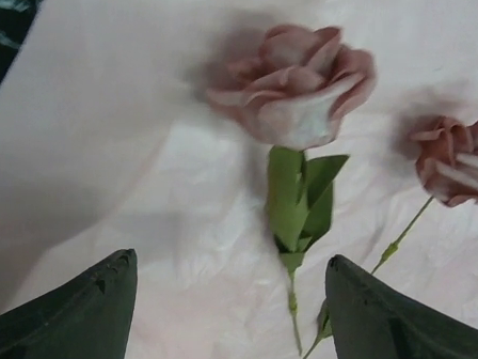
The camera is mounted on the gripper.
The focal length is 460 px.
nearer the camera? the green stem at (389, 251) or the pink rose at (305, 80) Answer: The pink rose
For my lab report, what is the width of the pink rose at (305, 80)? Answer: Roughly 0.041 m
